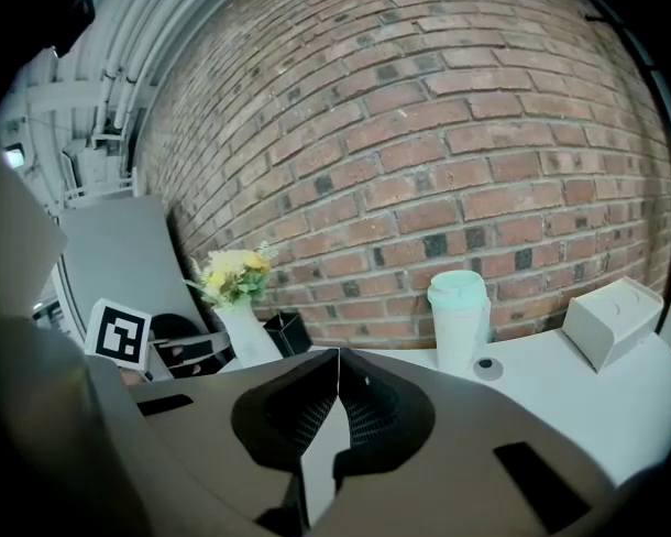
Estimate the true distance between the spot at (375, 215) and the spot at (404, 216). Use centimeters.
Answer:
5.3 cm
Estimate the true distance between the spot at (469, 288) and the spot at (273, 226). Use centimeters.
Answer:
42.0 cm
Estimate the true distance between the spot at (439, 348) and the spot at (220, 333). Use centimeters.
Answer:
35.7 cm
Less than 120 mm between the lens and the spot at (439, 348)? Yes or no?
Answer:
no
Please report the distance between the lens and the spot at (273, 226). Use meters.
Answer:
0.399 m
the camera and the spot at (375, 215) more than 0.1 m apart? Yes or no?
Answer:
yes
